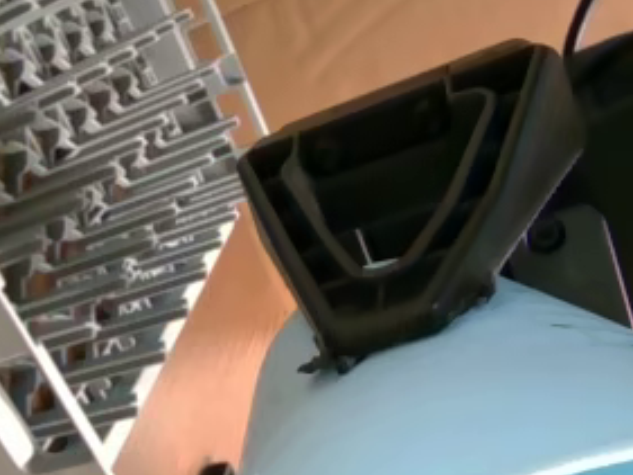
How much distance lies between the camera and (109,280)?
0.501 meters

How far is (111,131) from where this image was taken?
0.553 m

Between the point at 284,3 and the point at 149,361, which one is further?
the point at 284,3

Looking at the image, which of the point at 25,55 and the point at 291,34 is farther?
the point at 291,34

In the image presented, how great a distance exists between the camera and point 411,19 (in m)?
0.828

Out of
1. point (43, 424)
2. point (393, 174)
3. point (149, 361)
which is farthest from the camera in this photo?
point (149, 361)

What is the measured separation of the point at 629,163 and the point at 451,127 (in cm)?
5.7

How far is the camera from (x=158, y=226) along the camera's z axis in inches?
22.50

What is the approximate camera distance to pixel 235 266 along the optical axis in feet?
2.849

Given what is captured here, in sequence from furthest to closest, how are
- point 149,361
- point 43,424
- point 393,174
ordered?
point 149,361, point 43,424, point 393,174

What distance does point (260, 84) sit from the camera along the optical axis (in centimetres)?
85.8

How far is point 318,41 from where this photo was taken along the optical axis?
837 mm

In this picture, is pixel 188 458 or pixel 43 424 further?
pixel 188 458

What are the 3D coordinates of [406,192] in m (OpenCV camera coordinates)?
(0.016, -0.008, 0.138)

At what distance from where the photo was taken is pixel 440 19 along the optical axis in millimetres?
828

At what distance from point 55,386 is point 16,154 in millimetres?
211

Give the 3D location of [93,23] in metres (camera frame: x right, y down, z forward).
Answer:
(-0.191, -0.183, 0.617)

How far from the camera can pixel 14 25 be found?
48.5 centimetres

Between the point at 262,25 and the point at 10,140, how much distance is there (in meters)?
0.428

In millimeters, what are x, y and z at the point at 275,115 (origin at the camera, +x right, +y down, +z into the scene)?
(-51, -142, 875)

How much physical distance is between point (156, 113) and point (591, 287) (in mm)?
492

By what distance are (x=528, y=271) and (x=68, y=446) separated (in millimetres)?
261

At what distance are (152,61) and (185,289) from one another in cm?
23.6
